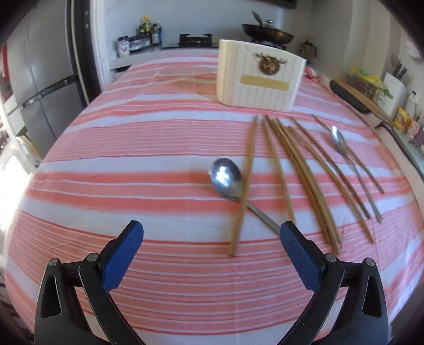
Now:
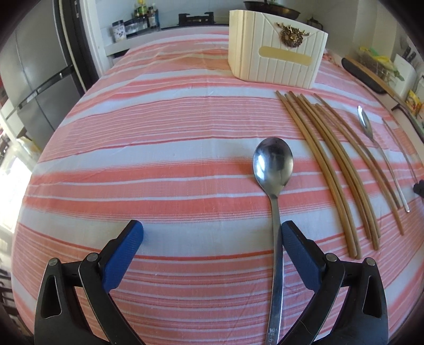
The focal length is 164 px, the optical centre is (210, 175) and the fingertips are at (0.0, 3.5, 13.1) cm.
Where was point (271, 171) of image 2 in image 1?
[233, 182]
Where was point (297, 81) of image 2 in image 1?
[275, 105]
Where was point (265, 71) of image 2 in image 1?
[245, 97]
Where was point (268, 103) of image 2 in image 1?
[243, 127]
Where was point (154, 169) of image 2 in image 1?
[143, 176]
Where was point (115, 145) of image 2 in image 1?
[113, 154]
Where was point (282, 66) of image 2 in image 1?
[260, 92]
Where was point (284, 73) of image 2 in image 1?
[263, 99]
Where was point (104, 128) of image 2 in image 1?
[104, 140]
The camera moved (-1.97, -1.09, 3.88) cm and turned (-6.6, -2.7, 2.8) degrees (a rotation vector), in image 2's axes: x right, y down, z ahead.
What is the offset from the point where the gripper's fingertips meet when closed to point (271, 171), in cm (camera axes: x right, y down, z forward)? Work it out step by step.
Same point in image 1: (233, 182)
Lens distortion: too large to triangulate
Estimated depth ≈ 12.1 cm
Right of the camera ≈ 4.7 cm
Down from the camera ≈ -0.3 cm
Offset = (right, down, depth) − fingertips = (4.7, -0.3, 12.1) − (0.0, 3.5, 13.1) = (4.7, -3.8, -1.0) cm
Between the fingers? no
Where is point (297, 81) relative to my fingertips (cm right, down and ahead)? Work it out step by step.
Same point in image 1: (275, 105)
Lens distortion: too large to triangulate
Estimated depth ≈ 22.3 cm
Right of the camera ≈ 15.4 cm
Down from the camera ≈ -16.6 cm
Offset = (right, down, depth) − fingertips = (15.4, -16.6, 22.3) − (0.0, 3.5, 13.1) = (15.4, -20.1, 9.2) cm
Between the fingers? no
